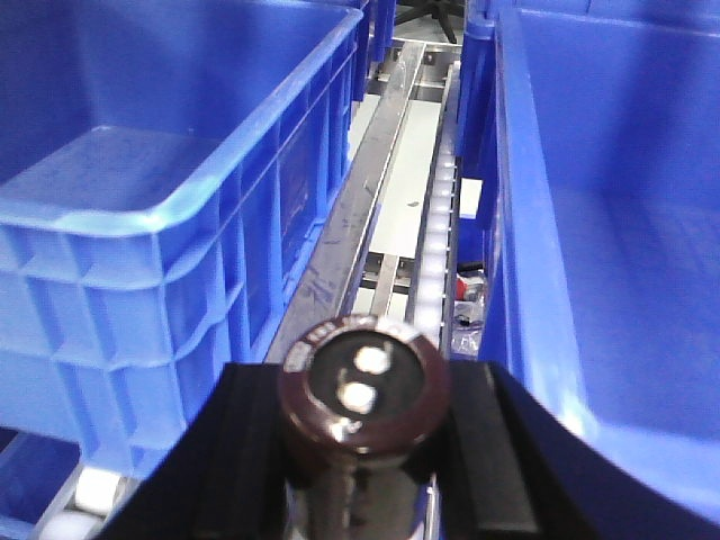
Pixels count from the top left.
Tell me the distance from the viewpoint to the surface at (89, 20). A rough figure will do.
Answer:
607 mm
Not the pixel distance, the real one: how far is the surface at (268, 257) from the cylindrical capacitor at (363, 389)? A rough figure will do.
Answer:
293 mm
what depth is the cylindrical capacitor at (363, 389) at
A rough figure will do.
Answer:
91 mm
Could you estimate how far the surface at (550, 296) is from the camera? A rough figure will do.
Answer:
186 mm
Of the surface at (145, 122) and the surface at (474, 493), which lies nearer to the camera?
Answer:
the surface at (474, 493)
